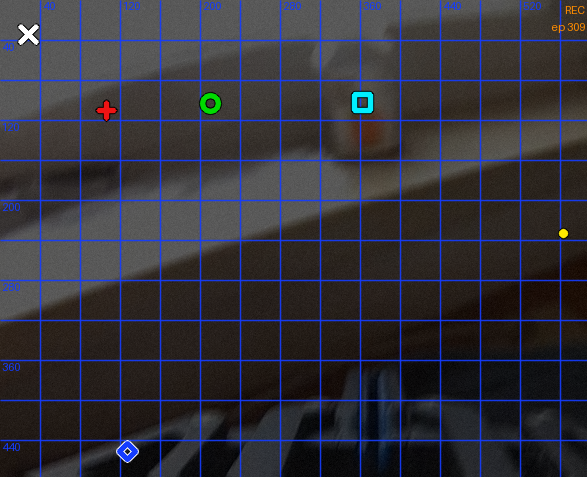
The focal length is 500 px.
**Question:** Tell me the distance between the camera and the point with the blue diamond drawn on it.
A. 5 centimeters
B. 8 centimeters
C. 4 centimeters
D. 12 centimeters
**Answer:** B

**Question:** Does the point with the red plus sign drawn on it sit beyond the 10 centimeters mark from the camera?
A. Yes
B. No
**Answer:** A

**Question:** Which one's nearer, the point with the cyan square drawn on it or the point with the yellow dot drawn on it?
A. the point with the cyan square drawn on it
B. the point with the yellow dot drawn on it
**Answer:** A

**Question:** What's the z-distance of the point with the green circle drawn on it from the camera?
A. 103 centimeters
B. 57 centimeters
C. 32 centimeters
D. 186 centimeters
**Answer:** C

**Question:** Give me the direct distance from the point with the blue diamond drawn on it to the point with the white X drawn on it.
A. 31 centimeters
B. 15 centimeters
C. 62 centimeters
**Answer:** A

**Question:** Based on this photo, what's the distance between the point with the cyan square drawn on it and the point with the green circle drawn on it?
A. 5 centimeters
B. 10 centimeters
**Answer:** B

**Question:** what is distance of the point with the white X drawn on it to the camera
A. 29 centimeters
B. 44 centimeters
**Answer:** A

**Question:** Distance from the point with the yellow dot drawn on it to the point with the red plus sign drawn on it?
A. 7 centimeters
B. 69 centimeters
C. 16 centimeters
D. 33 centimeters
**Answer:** D

